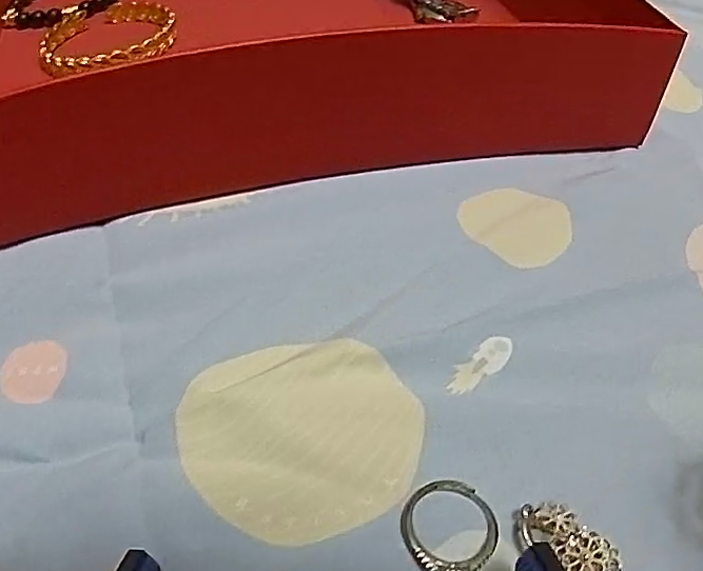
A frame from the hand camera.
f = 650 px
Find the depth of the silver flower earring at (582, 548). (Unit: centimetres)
about 12.2 centimetres
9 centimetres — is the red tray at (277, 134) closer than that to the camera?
no
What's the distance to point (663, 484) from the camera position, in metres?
about 0.133 metres
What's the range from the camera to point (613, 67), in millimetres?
about 187 millimetres
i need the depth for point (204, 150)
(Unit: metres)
about 0.172 metres
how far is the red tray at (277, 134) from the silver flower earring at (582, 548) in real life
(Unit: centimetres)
about 12.9 centimetres
